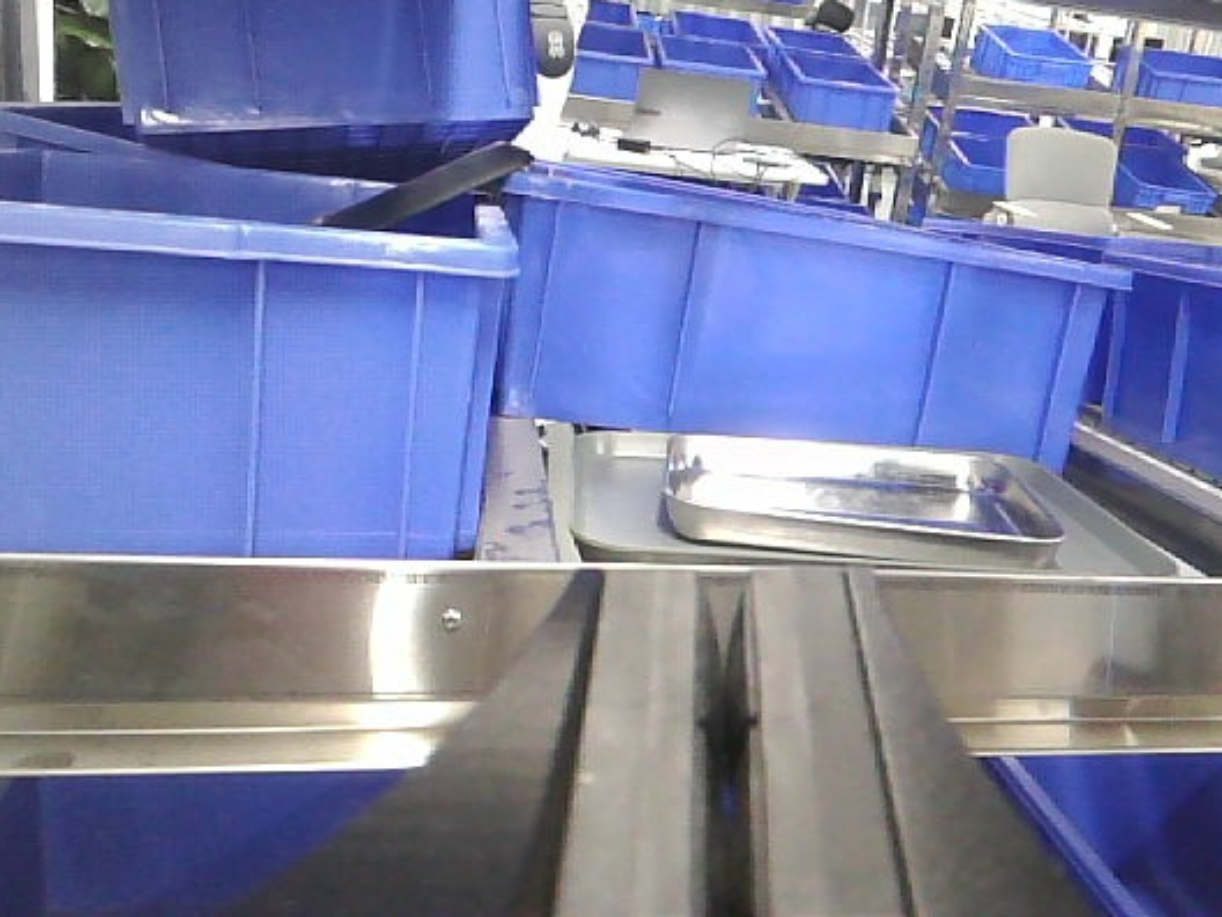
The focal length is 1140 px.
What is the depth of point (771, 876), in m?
0.073
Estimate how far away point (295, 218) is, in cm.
93.0
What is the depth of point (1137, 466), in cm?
87.1
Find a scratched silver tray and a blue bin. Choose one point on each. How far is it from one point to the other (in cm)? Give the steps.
Scratched silver tray: at (945, 489), depth ≈ 80.0 cm
Blue bin: at (676, 309), depth ≈ 82.2 cm
Difference across the image ≈ 22.7 cm
Depth difference = 82.2 - 80.0 = 2.2 cm
Total distance = √(difference across the image² + depth difference²) = √(22.7² + 2.2²) = 22.8 cm
